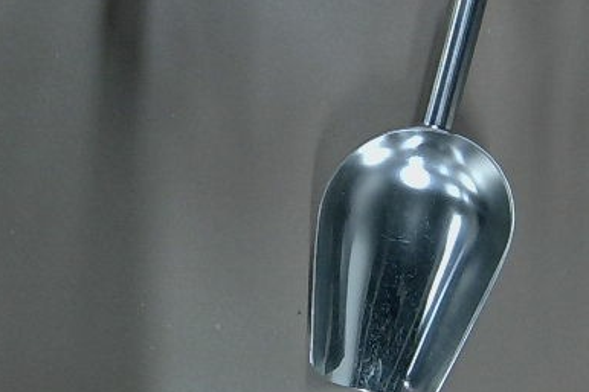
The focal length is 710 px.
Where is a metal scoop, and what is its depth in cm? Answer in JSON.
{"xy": [415, 208], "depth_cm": 35.9}
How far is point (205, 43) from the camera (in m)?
0.397
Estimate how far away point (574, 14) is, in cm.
39.9
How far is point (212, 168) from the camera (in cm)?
39.4
